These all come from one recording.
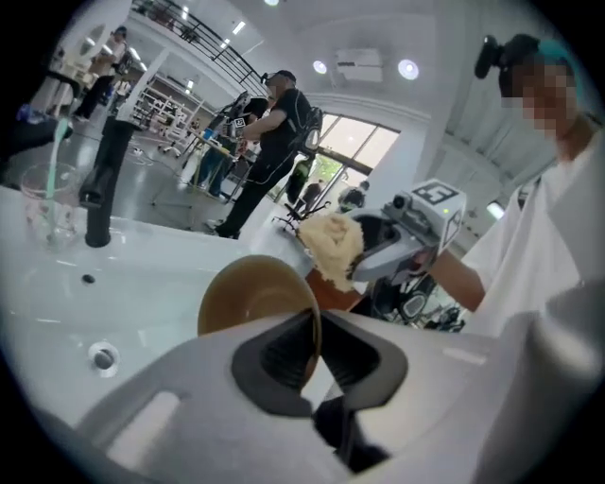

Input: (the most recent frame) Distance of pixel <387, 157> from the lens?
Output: Around 335.7 cm.
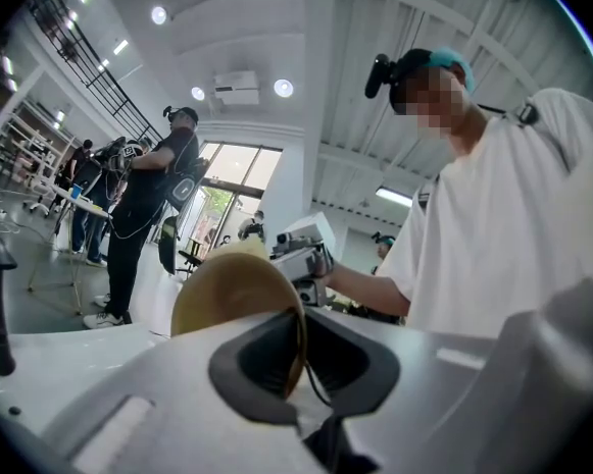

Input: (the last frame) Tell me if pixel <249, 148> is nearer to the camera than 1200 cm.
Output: Yes.
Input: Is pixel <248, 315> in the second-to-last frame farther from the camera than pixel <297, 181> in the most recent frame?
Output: No.
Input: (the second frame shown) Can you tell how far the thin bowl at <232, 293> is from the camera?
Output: Around 12.6 cm.
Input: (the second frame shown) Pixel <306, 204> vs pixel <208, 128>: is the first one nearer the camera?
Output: Yes.
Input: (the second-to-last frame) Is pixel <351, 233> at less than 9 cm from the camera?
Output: No.
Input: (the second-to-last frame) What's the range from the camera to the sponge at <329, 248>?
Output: Around 12.4 cm.
